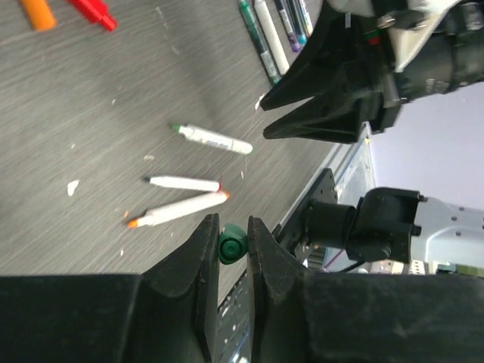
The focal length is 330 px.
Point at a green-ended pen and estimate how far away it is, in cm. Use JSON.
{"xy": [255, 32], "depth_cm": 35.5}
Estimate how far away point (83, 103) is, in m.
0.219
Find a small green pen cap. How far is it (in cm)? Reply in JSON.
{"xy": [233, 237], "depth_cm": 12.5}
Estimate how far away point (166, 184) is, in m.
0.271
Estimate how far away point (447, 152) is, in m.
0.619
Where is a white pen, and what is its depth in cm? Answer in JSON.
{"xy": [166, 181], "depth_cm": 27.1}
